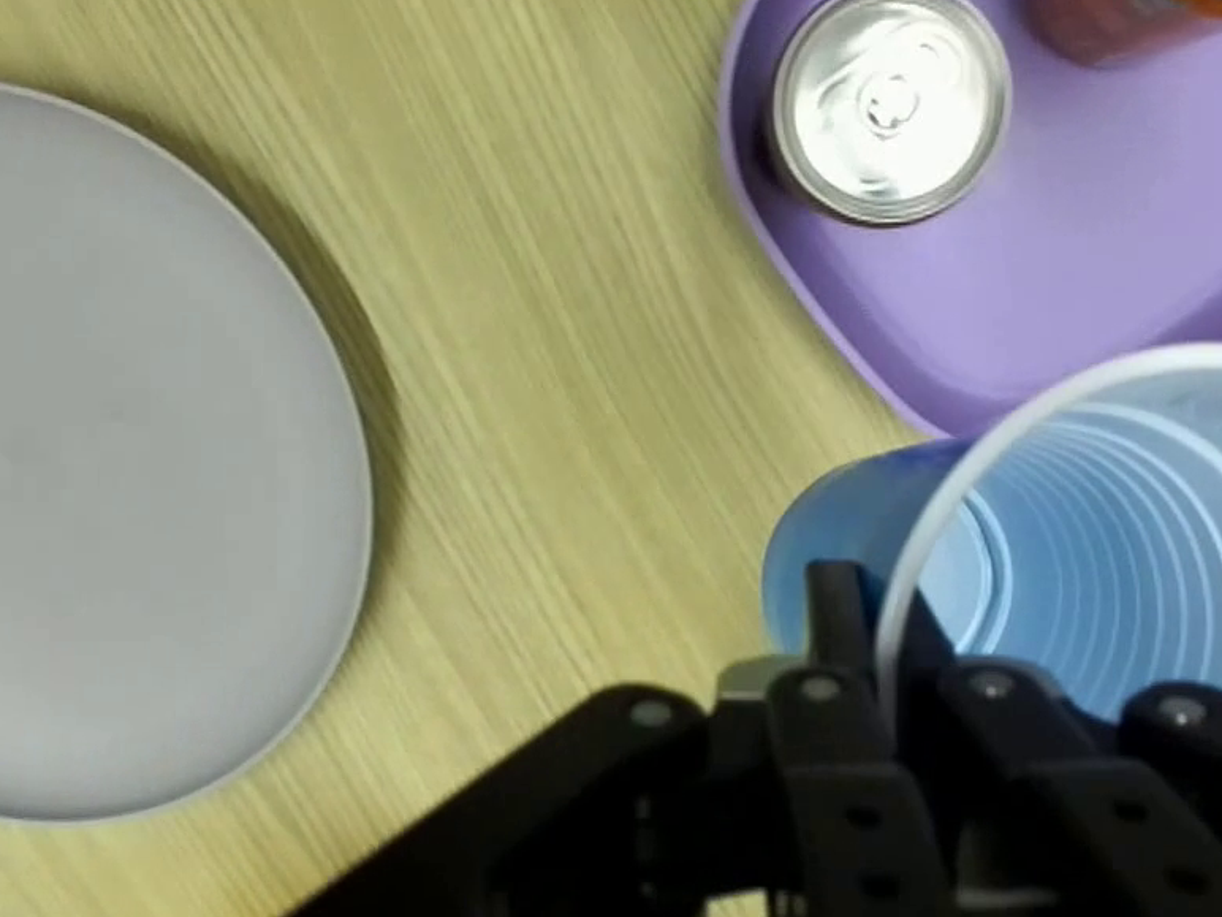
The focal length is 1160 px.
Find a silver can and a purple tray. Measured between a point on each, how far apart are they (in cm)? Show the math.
Silver can: at (895, 70), depth ≈ 27.0 cm
Purple tray: at (1191, 192), depth ≈ 37.3 cm
Offset across the image ≈ 11.8 cm
Depth offset = 37.3 - 27.0 = 10.3 cm
Total distance = √(offset across the image² + depth offset²) = √(11.8² + 10.3²) = 15.7 cm
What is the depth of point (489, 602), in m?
0.423
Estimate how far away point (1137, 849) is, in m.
0.095
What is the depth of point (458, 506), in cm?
41.4
